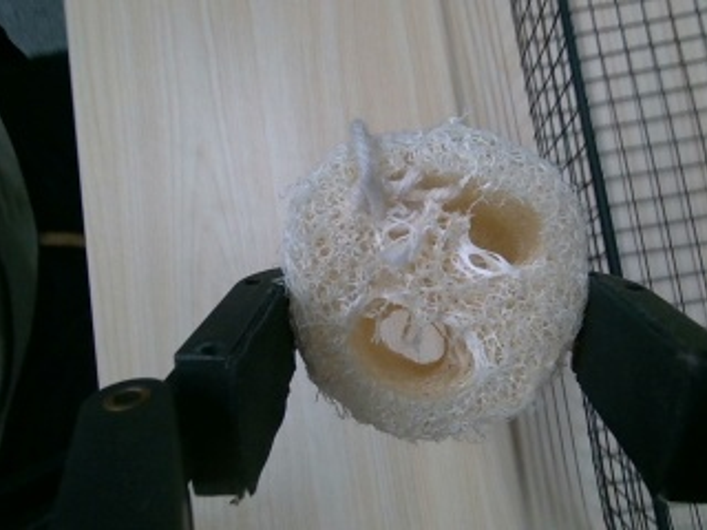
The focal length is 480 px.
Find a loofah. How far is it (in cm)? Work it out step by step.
Pixel: (436, 266)
Endpoints: (435, 129), (435, 438)
Size in pixels = 438 - 129 = 309 px
Real size ≈ 4.9 cm
Depth = focal length × real size / size in pixels = 480 × 4.9 / 309 = 7.6 cm
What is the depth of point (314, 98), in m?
0.26
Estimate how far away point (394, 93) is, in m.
0.25
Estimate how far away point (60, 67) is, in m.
0.38
